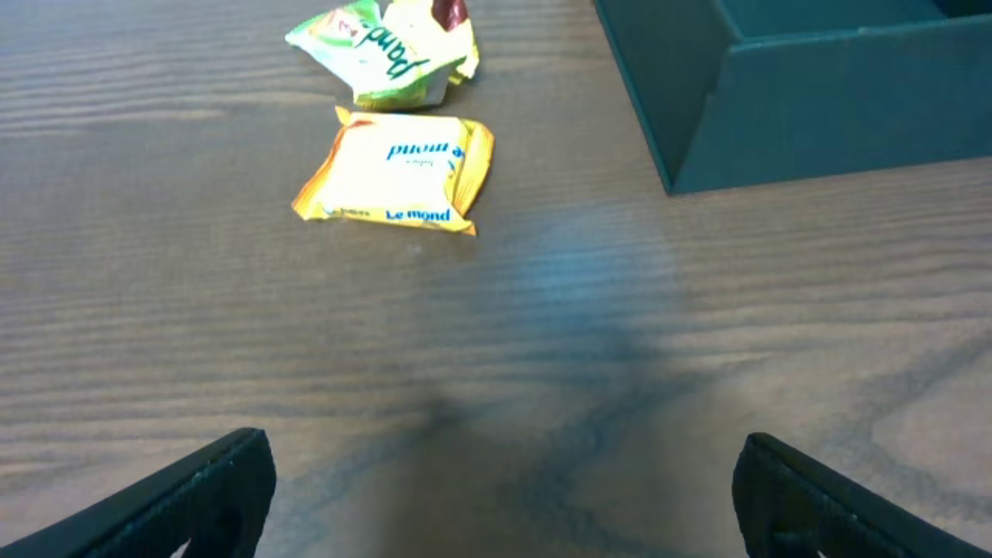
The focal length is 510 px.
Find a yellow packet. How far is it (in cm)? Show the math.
Pixel: (400, 172)
Edge pixels: (325, 163), (484, 178)
Size in the image = √((484 − 325)² + (178 − 163)²) = 160 px
Actual size ≈ 7.1 cm
Depth = focal length × actual size / size in the image = 510 × 7.1 / 160 = 22.6 cm
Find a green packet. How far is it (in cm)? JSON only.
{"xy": [394, 68], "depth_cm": 23.6}
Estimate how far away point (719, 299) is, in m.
0.208
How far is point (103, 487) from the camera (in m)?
0.178
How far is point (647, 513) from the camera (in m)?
0.168
